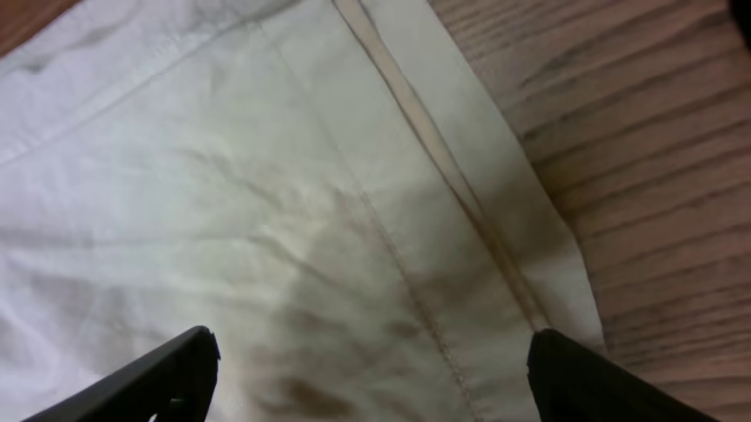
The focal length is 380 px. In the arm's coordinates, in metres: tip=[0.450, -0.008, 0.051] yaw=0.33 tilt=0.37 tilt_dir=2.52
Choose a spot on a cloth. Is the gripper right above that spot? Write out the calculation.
Cloth: at (230, 201)
Spot straight below the gripper: (404, 279)
Gap right in the image ≈ -0.077 m
Gap up in the image ≈ 0.029 m
Image right, in the arm's axes = (cos(yaw), sin(yaw)) = (cos(0.33), sin(0.33)) = (0.946, 0.324)
Image up, in the arm's axes = (-sin(yaw), cos(yaw)) = (-0.324, 0.946)
Move = gap right * image right + gap up * image up = -0.077 * (0.946, 0.324) + 0.029 * (-0.324, 0.946) = (-0.082, 0.002) m
Target = tip + move = (0.450, -0.008) + (-0.082, 0.002) = (0.368, -0.006) m
Distance to move = sqrt((-0.082)^2 + 0.002^2) = 0.082 m
Lined up (within 0.02 m)? 0.082 >= 0.02, so no
